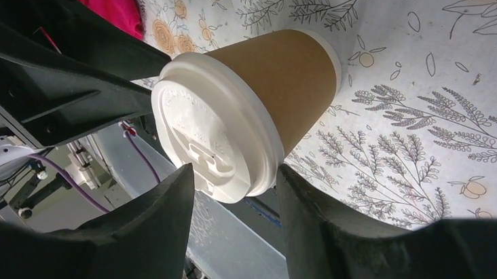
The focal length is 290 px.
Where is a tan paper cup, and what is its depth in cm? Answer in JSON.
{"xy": [242, 96], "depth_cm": 12.8}
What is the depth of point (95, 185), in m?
1.459
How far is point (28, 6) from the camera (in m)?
0.181
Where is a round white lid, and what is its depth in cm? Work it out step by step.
Pixel: (218, 134)
Edges: (167, 64), (261, 193)
Size in the image = √((261 - 167)² + (193 - 64)²) = 160 px
Real size ≈ 8.0 cm
Depth = focal length × real size / size in the image = 290 × 8.0 / 160 = 14.5 cm
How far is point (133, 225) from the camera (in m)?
0.071
